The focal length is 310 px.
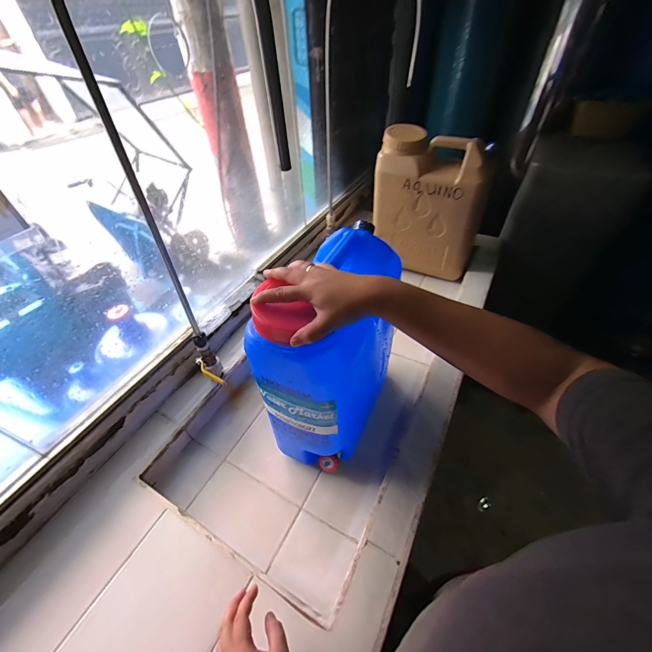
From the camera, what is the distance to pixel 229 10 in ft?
4.777

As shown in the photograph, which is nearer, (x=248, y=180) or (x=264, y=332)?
(x=264, y=332)

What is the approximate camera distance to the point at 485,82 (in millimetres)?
1186

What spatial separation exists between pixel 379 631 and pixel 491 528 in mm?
1038

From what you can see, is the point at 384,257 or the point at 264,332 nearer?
the point at 264,332

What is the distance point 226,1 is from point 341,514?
2.086 metres

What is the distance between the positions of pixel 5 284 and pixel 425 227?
1935 mm

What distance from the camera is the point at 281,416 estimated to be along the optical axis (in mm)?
518

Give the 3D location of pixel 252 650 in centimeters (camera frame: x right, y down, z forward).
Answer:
(-8.3, 36.7, 35.4)

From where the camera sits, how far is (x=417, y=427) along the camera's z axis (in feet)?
2.132

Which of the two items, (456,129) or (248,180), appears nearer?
(456,129)

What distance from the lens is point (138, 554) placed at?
53.4 cm

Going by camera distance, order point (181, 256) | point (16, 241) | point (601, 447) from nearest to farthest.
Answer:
point (601, 447)
point (16, 241)
point (181, 256)

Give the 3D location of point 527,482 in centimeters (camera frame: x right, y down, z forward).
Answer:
(75.7, 59.0, 117.9)

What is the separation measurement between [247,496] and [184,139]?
2170 millimetres

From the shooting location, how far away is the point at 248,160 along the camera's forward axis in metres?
1.984

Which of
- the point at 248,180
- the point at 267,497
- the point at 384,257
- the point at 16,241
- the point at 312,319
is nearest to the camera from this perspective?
the point at 312,319

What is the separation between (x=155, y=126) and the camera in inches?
74.50

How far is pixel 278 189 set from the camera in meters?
2.074

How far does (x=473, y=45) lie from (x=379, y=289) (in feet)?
4.402

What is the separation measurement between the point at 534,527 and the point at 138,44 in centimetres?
269.2

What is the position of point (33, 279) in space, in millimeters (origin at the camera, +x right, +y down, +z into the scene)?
(-1482, -234, 1587)

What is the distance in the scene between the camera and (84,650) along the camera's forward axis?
46.3 centimetres
